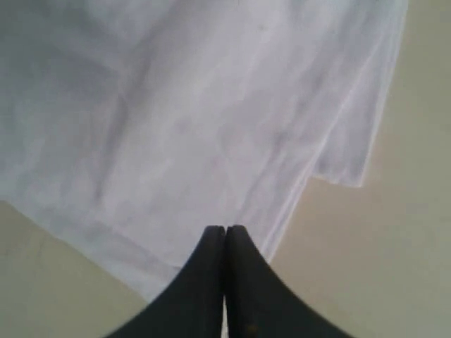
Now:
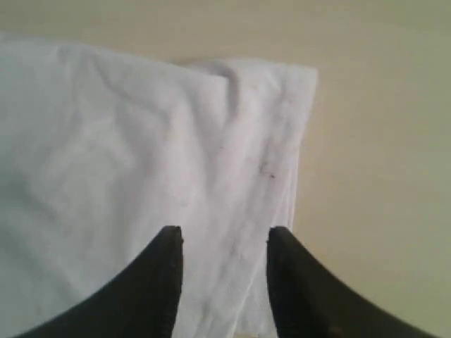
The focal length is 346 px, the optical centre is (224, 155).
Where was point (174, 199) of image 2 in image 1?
[149, 254]
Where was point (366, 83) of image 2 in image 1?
[406, 226]
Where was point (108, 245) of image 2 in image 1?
[74, 267]
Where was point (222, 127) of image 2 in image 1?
[222, 201]
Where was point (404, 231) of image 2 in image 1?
out of view
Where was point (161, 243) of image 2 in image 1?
on the gripper
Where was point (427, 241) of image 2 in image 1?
out of view
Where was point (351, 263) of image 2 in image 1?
out of view
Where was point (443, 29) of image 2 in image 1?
out of view
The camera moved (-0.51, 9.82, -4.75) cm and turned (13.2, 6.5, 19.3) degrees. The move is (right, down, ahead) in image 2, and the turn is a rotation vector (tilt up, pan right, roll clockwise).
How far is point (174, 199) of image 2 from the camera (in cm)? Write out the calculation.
In image 1: (149, 254)
Lens distortion: small
With the camera's turn undone = (149, 254) rotated by (-13.2, -6.5, -19.3) degrees = (154, 381)
Disparity in y = 381 - 199 = 182 px
Pixels from centre = 381 - 155 = 226 px
Depth = (focal length * move down - pixels from centre * move ahead) / disparity = (346 * 9.82 - 226 * (-4.75)) / 182 = (3397.72 - (-1073.5)) / 182 = 4471.22 / 182 = 24.6 cm
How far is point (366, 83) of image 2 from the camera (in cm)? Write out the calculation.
In image 1: (406, 226)
Lens distortion: small
With the camera's turn undone = (406, 226) rotated by (-13.2, -6.5, -19.3) degrees = (393, 247)
Disparity in y = 247 - 83 = 164 px
Pixels from centre = 247 - 155 = 92 px
Depth = (focal length * move down - pixels from centre * move ahead) / disparity = (346 * 9.82 - 92 * (-4.75)) / 164 = (3397.72 - (-437)) / 164 = 3834.72 / 164 = 23.4 cm
